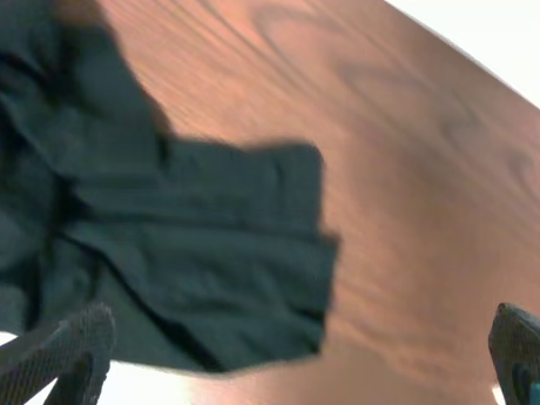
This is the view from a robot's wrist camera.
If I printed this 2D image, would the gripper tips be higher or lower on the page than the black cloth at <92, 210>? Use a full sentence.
In the 2D image, the gripper tips appear lower than the black cloth at <92, 210>.
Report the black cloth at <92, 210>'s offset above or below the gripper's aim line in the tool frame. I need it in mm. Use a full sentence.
The up/down offset of the black cloth at <92, 210> from the tool axis, in the gripper's frame, is 89mm down.
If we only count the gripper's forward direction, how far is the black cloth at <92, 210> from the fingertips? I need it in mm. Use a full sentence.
Ignoring sideways offset, the black cloth at <92, 210> is ahead of the fingertips along the tool axis by 235mm.
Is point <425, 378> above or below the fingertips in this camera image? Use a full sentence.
Point <425, 378> appears below the fingertips in the camera image.
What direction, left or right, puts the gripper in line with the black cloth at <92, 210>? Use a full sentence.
To line up with the black cloth at <92, 210>, the gripper must shift left.
